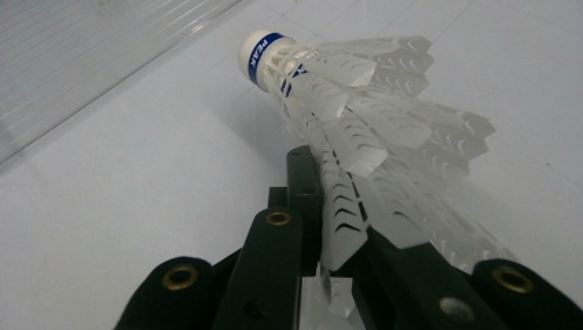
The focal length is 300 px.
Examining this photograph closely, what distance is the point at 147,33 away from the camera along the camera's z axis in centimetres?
19.9

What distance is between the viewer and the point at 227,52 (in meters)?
0.190

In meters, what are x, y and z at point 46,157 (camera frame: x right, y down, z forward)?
(-0.132, -0.004, 0.160)

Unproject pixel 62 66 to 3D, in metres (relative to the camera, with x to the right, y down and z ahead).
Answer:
(-0.145, -0.062, 0.188)

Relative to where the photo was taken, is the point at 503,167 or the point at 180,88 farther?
the point at 180,88

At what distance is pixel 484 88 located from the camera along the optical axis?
0.168m

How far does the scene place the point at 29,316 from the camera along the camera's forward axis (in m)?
0.125

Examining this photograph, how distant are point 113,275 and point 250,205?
0.220 ft

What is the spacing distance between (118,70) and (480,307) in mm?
211

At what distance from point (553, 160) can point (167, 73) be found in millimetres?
216

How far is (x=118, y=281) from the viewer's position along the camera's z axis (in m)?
0.129

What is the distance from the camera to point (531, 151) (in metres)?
0.149

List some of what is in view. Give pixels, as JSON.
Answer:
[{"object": "shuttlecock", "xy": [356, 117]}]

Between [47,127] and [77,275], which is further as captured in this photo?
[47,127]

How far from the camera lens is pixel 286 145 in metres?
0.157

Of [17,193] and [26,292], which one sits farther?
[17,193]

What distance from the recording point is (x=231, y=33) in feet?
0.647

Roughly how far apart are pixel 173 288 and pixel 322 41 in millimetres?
174
